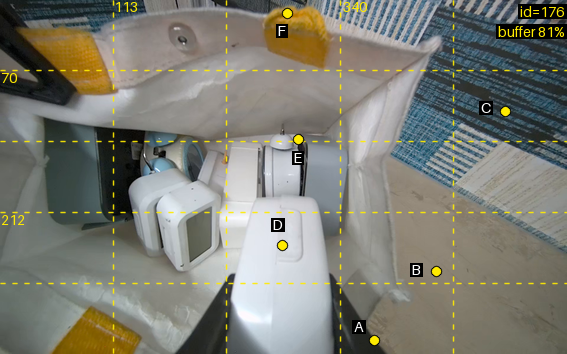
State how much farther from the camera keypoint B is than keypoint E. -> 2.5 inches.
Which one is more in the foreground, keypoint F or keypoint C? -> Keypoint F.
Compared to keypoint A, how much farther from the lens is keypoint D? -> 1.7 inches.
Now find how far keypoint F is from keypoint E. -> 5.5 inches.
